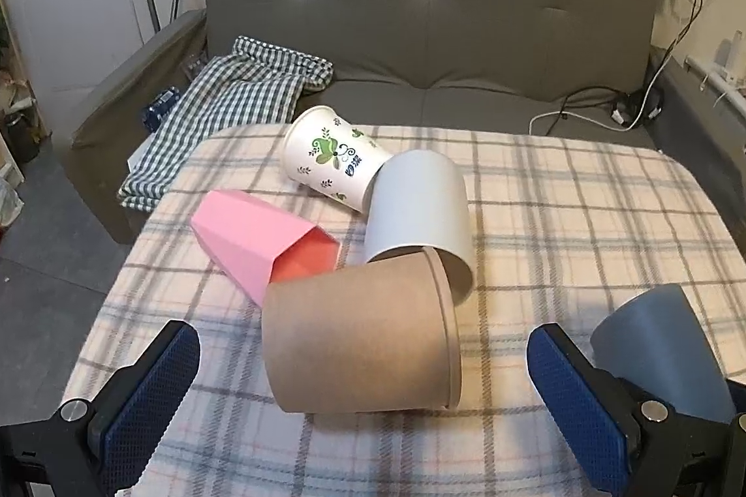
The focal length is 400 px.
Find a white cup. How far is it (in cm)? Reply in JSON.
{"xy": [423, 209], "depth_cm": 23.9}
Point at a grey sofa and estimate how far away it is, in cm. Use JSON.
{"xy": [429, 26], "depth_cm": 85.7}
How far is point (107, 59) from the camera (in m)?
1.200
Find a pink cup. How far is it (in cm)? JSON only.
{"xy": [260, 235], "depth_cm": 23.9}
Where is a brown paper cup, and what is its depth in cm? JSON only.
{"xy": [364, 339], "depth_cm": 17.0}
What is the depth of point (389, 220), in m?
0.239
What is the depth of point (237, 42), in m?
0.927
